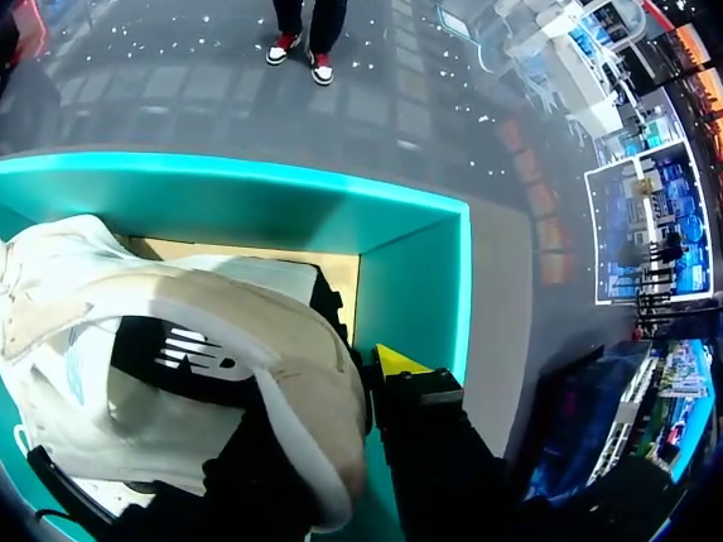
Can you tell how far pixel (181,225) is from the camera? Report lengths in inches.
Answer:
Pixel (181,225) sits about 5.5in away.
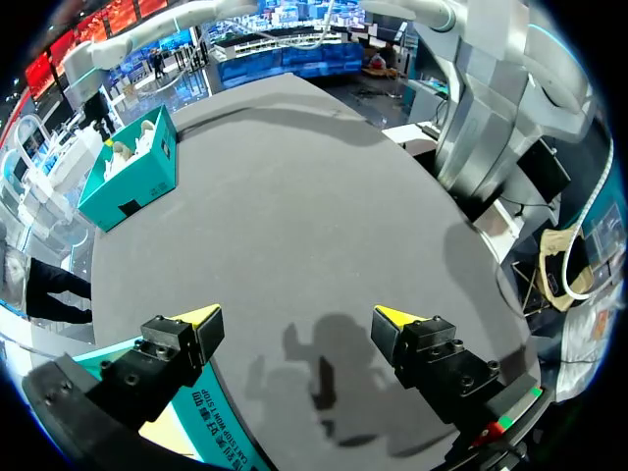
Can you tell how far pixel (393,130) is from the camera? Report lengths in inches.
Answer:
Pixel (393,130) sits about 35.7in away.
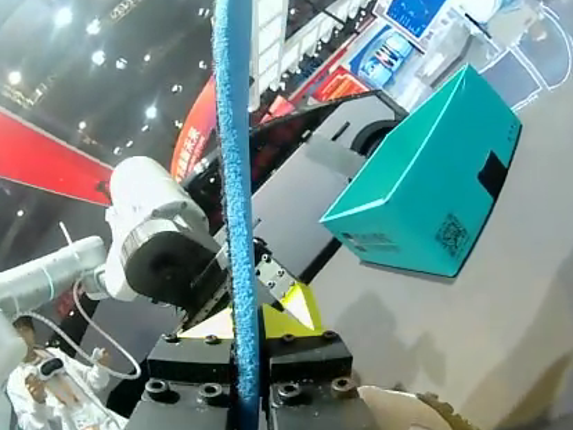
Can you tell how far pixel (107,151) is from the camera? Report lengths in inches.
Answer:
Pixel (107,151) sits about 215.3in away.
